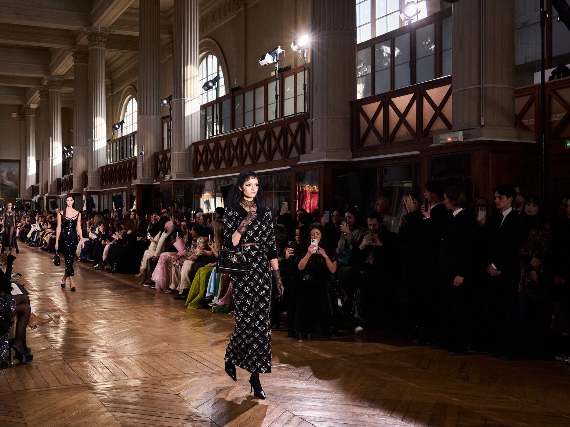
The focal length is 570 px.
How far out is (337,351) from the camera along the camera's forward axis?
572 cm

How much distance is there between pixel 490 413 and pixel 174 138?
14594 mm

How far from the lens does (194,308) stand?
8363 mm

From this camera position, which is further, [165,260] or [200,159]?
[200,159]

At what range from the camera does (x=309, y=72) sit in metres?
13.6

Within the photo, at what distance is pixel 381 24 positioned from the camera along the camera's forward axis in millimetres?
13221

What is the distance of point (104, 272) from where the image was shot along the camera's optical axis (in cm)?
1339

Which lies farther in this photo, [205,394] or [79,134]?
[79,134]

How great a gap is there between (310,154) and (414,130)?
2.09m

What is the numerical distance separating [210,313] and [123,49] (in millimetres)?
22470

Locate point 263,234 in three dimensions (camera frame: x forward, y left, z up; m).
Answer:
(4.46, 0.17, -0.16)

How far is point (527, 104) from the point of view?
778cm

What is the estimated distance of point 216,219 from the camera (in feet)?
25.6

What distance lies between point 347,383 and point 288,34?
13574 mm

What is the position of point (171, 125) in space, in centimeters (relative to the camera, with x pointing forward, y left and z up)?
(1788, 353, 275)

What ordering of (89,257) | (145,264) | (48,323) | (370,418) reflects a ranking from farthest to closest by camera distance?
(89,257) → (145,264) → (48,323) → (370,418)

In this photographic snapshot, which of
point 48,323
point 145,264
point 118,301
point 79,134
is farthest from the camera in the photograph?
point 79,134

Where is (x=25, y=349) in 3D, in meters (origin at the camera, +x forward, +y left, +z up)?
(5.37, 2.42, -1.27)

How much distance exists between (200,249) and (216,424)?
5.11 metres

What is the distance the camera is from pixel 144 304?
28.6ft

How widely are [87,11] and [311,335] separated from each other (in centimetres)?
2240

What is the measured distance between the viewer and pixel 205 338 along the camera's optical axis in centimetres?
636
